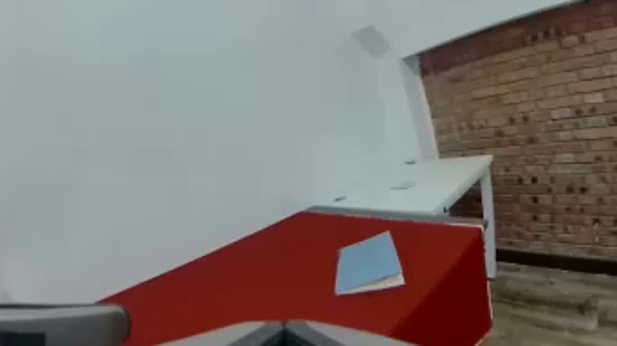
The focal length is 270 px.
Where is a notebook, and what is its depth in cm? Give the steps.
Position in the image: (370, 264)
Endpoints: (337, 269), (398, 258)
Size in the image = √((398 − 337)² + (269 − 258)²) = 62 px
Actual size ≈ 14.7 cm
Distance from the camera = focal length × actual size / size in the image = 270 × 14.7 / 62 = 64.0 cm
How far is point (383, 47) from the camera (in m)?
1.569
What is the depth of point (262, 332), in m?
0.097
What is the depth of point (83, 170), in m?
0.821
